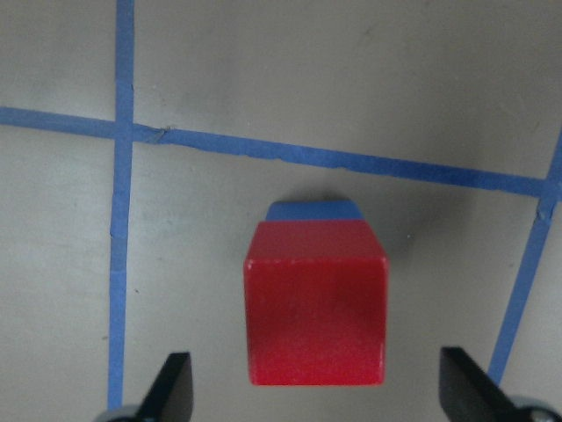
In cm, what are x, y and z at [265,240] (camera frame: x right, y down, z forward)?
(-0.6, 1.1, 16.0)

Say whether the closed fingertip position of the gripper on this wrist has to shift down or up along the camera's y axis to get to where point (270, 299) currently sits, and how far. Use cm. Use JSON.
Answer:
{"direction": "up", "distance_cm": 2.8}

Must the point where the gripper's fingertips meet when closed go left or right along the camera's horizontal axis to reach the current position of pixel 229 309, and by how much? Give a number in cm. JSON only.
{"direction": "left", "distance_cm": 4.4}

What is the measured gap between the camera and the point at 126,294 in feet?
0.824

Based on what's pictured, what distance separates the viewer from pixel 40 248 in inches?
9.68

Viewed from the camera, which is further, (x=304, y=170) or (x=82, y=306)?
(x=82, y=306)

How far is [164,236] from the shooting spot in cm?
24.0

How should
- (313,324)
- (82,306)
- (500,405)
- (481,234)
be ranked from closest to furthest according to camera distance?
(500,405), (313,324), (481,234), (82,306)

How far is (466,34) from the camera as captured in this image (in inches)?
8.04

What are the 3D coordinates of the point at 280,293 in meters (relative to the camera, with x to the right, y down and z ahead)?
(-0.001, 0.027, 0.138)

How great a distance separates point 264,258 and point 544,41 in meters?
0.183

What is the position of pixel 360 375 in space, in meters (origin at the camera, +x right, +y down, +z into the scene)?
(0.028, 0.058, 0.144)

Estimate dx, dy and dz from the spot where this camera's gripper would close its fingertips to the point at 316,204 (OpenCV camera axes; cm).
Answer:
(0.7, -6.2, 6.3)

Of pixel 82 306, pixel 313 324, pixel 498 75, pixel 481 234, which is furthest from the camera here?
pixel 82 306

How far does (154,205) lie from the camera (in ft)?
0.772

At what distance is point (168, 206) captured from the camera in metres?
0.235

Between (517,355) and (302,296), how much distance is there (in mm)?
187

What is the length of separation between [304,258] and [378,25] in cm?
13.5

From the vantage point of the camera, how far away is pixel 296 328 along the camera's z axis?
14.1 cm

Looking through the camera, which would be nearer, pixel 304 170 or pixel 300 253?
pixel 300 253

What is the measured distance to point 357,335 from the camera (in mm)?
140

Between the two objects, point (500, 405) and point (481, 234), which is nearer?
point (500, 405)

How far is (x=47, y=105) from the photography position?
0.733 feet

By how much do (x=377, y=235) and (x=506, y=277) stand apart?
0.080 metres

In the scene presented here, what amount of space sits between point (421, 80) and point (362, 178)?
0.193 ft

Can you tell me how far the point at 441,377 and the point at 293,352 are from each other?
0.176 ft

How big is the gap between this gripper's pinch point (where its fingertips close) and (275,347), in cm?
2.6
